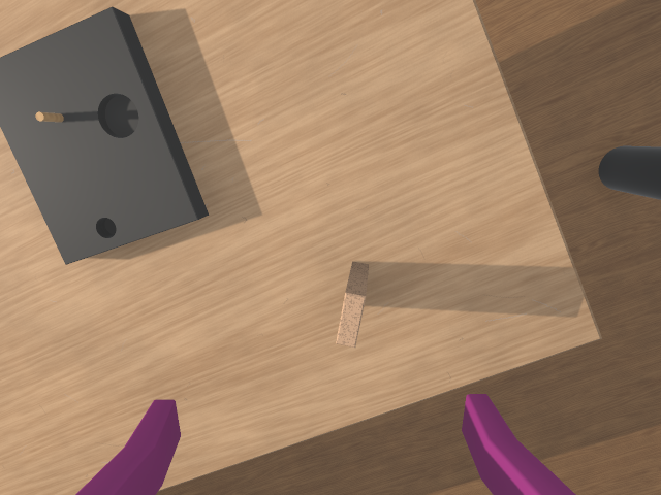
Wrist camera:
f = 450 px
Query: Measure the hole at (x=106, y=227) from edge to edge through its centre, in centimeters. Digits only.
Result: 1.4
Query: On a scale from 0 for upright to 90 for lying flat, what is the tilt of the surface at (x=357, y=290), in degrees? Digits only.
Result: 1
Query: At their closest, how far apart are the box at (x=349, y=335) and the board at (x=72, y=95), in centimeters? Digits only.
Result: 10.4
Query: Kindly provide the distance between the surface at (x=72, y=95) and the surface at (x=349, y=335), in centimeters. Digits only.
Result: 22.8
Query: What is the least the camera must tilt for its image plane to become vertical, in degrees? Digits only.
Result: 75
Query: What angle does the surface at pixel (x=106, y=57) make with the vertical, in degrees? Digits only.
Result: 90
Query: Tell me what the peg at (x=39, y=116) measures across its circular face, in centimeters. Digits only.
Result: 0.5
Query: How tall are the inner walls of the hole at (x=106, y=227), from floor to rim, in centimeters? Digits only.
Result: 1.0
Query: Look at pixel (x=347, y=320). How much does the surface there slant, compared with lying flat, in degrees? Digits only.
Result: 1
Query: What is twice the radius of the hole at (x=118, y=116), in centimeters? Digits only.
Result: 2.7
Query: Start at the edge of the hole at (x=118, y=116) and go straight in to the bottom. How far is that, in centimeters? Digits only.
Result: 0.8
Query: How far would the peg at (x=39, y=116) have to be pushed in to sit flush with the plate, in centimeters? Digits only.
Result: 1.7
